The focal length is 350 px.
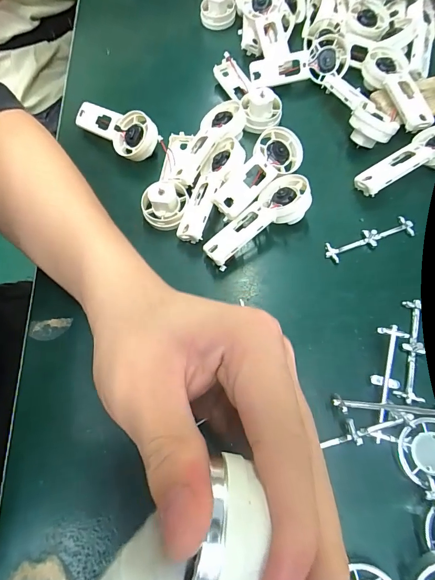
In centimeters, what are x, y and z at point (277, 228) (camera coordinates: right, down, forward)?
(4.8, -5.0, 28.5)

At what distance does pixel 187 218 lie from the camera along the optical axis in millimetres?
276

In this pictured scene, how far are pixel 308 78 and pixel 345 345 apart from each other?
263 mm

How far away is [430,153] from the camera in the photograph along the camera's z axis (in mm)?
274

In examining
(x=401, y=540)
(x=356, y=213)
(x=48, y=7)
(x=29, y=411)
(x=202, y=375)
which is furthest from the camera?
(x=48, y=7)

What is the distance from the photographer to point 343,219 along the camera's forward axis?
0.284 metres

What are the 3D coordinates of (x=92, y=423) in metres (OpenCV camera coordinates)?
(-0.081, 0.086, 0.228)

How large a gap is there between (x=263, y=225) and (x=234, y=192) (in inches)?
1.35

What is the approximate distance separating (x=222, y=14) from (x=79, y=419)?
433 mm

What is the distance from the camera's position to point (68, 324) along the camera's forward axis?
0.261 metres

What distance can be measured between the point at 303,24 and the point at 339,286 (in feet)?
1.005

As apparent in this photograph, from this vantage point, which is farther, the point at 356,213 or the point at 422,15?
the point at 422,15

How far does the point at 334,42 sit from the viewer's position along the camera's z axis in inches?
12.92

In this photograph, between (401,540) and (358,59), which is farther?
(358,59)

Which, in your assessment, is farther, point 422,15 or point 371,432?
point 422,15

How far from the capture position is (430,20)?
0.345 meters

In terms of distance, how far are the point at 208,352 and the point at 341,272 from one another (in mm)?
168

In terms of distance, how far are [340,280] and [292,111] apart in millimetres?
188

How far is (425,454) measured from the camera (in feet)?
0.676

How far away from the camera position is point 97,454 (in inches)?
8.69

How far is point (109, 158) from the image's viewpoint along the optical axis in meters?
0.334

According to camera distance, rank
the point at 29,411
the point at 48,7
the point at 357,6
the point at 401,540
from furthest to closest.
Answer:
1. the point at 48,7
2. the point at 357,6
3. the point at 29,411
4. the point at 401,540

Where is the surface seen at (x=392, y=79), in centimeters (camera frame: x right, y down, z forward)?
(15.4, -18.5, 31.2)
